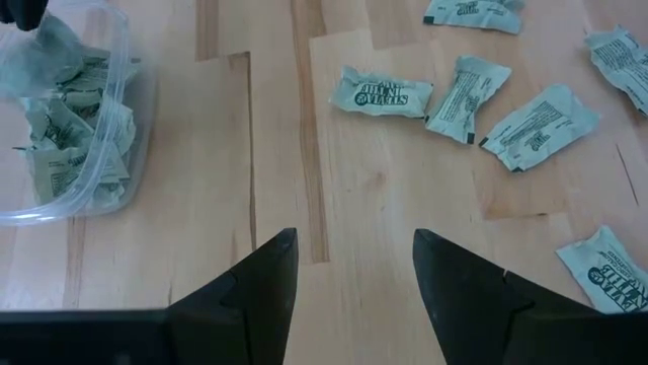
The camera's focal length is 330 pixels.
depth reading for the surface at [178, 39]: 25.2 centimeters
the surface at [385, 32] camera range: 22.3 centimeters
camera depth of the surface at [231, 201]: 20.8 centimeters
